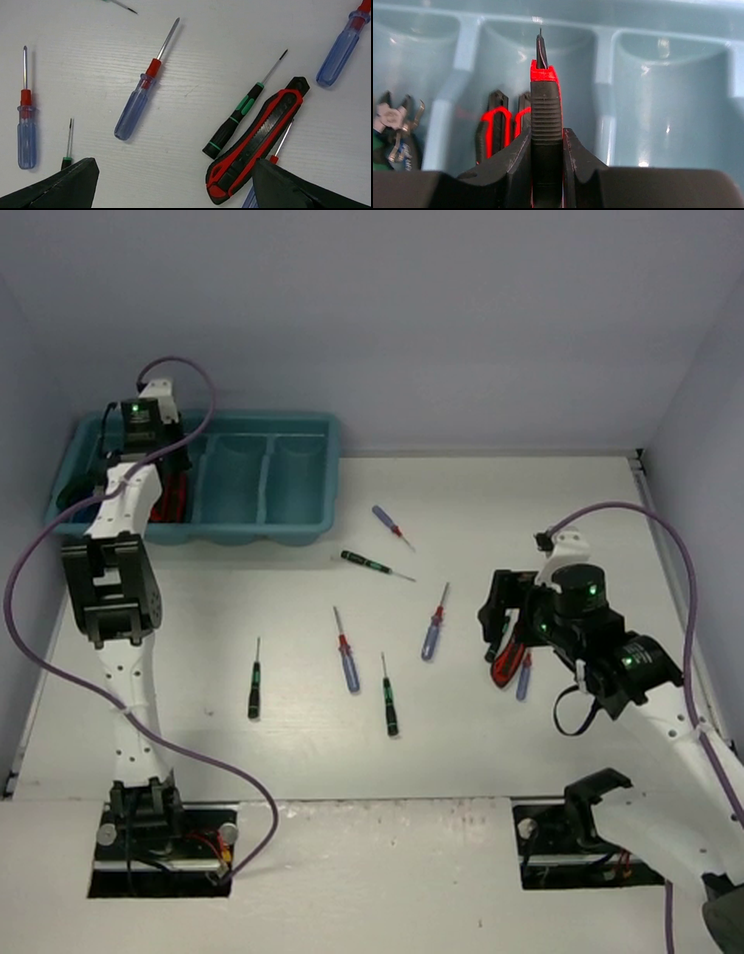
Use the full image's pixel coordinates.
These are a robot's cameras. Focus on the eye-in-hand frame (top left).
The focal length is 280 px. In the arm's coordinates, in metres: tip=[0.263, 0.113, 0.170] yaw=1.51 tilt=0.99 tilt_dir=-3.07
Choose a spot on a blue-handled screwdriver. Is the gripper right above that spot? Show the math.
Blue-handled screwdriver: at (248, 206)
Going straight down, the gripper lands at: (207, 161)
Offset right in the picture ≈ 0.042 m
Offset up in the picture ≈ -0.048 m
Picture right, in the arm's axes = (cos(yaw), sin(yaw)) = (cos(1.51), sin(1.51)) = (0.061, 0.998)
Picture up, in the arm's axes = (-sin(yaw), cos(yaw)) = (-0.998, 0.061)
Move = offset right × picture right + offset up × picture up = 0.042 × (0.061, 0.998) + (-0.048) × (-0.998, 0.061) = (0.050, 0.039) m
Goal = tip + move = (0.263, 0.113) + (0.050, 0.039) = (0.313, 0.152) m
Length of the move = √(0.050² + 0.039²) = 0.063 m
Lined up (within 0.02 m)? 0.063 ≥ 0.02, so no
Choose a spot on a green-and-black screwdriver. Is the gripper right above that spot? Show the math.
Green-and-black screwdriver: at (236, 118)
Going straight down, the gripper lands at: (207, 161)
Offset right in the picture ≈ 0.033 m
Offset up in the picture ≈ 0.045 m
Picture right, in the arm's axes = (cos(yaw), sin(yaw)) = (cos(1.51), sin(1.51)) = (0.061, 0.998)
Picture up, in the arm's axes = (-sin(yaw), cos(yaw)) = (-0.998, 0.061)
Move = offset right × picture right + offset up × picture up = 0.033 × (0.061, 0.998) + 0.045 × (-0.998, 0.061) = (-0.043, 0.036) m
Goal = tip + move = (0.263, 0.113) + (-0.043, 0.036) = (0.220, 0.149) m
Length of the move = √((-0.043)² + 0.036²) = 0.056 m
Lined up (within 0.02 m)? 0.056 ≥ 0.02, so no
